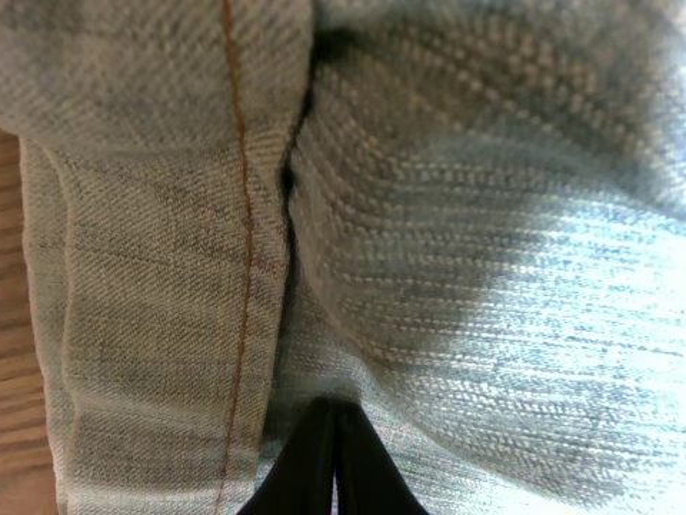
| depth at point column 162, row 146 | 67mm |
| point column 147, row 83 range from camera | 61mm |
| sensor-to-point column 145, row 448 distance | 89mm |
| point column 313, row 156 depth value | 69mm |
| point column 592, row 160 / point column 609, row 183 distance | 5mm |
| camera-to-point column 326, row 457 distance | 72mm |
